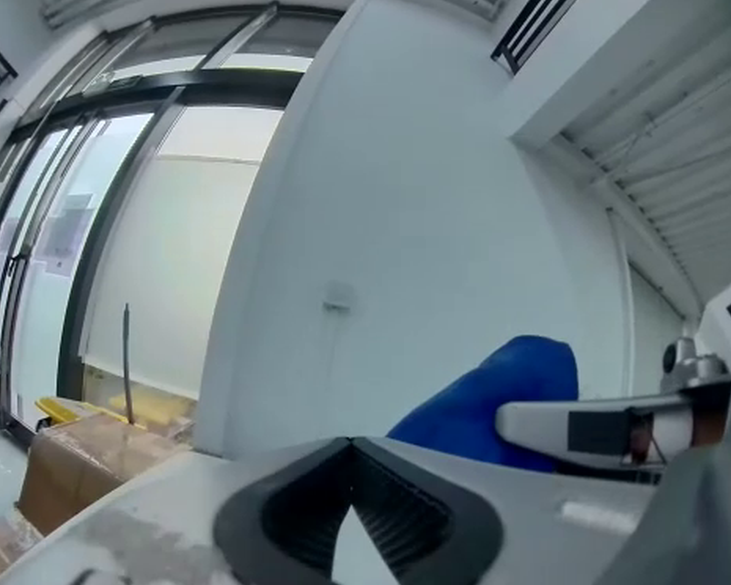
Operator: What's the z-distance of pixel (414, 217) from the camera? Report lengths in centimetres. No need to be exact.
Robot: 89 cm
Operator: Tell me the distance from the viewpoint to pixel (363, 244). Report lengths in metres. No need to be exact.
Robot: 0.82 m
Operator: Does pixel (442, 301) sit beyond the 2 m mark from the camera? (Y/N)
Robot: N
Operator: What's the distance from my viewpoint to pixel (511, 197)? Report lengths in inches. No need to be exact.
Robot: 42 in
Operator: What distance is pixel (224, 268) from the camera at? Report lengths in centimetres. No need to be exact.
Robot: 99 cm
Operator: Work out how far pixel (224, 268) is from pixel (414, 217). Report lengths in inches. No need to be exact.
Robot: 34 in
